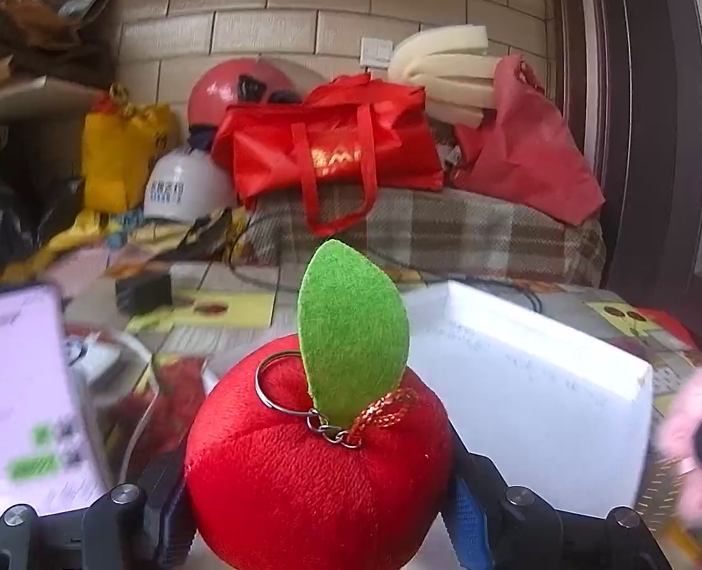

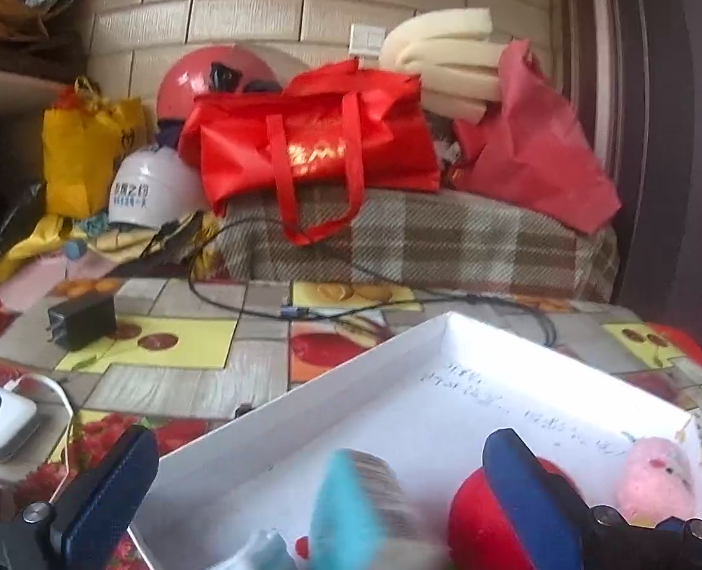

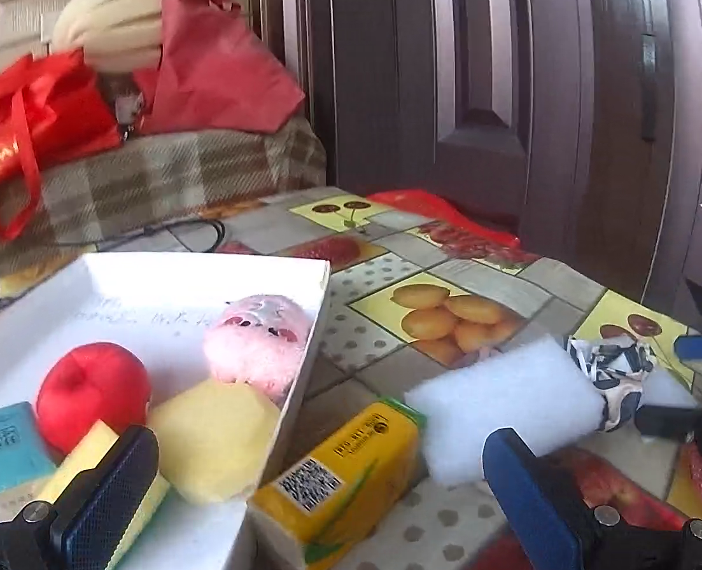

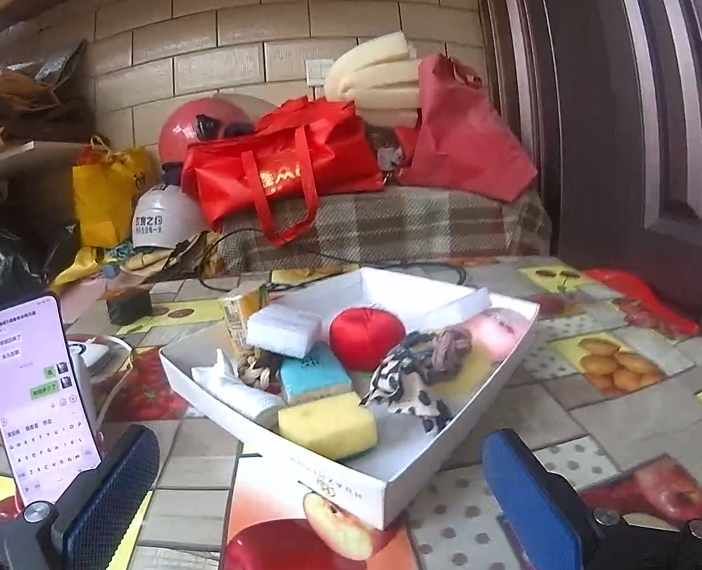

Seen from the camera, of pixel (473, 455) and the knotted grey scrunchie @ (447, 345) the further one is the knotted grey scrunchie @ (447, 345).
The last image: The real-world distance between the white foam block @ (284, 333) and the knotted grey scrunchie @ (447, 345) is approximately 12.1 cm.
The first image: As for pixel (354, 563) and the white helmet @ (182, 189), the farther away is the white helmet @ (182, 189).
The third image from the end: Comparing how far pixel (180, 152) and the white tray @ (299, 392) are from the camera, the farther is pixel (180, 152).
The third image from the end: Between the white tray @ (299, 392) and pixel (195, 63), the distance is 66.0 cm.
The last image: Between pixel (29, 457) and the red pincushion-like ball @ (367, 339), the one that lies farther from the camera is the red pincushion-like ball @ (367, 339).
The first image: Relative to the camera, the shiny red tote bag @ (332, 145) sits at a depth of 63.5 cm.
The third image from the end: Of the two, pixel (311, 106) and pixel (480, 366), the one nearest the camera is pixel (480, 366).
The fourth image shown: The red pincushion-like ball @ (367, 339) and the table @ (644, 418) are 25.6 cm apart.
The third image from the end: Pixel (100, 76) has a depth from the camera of 72.5 cm.
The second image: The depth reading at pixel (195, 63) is 59.7 cm.
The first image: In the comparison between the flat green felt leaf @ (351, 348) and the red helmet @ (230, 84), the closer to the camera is the flat green felt leaf.
